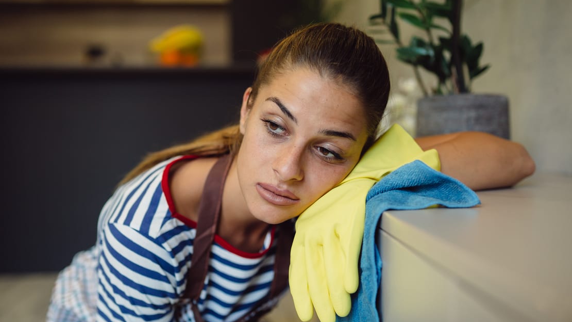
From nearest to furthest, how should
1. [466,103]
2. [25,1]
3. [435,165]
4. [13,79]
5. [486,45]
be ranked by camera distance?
[435,165]
[466,103]
[486,45]
[13,79]
[25,1]

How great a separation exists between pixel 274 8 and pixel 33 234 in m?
1.72

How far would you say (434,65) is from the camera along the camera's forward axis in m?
0.95

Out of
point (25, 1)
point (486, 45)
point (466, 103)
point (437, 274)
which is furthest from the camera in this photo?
point (25, 1)

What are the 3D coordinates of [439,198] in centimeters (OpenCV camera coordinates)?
(17, 4, 51)

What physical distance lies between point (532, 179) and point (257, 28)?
202 centimetres

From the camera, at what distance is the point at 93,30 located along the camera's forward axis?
11.4 ft

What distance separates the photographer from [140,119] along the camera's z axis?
2.22 metres

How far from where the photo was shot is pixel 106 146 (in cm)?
221

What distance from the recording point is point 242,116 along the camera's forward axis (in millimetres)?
761

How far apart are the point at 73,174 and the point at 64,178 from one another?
1.7 inches

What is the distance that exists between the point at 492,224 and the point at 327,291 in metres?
0.19

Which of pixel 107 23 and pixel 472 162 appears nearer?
pixel 472 162

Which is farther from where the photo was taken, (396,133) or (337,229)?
(396,133)

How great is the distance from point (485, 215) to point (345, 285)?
16 centimetres

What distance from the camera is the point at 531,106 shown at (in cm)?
103

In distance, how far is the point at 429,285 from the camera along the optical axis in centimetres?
36

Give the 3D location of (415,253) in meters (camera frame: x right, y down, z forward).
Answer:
(0.11, 0.08, 0.38)

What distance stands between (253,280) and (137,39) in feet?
10.1

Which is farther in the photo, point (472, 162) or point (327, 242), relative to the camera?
point (472, 162)

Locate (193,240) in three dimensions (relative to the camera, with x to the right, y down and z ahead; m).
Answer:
(-0.16, 0.13, 0.77)

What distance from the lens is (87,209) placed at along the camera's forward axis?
2207 mm

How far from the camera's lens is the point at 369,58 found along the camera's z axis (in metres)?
0.64
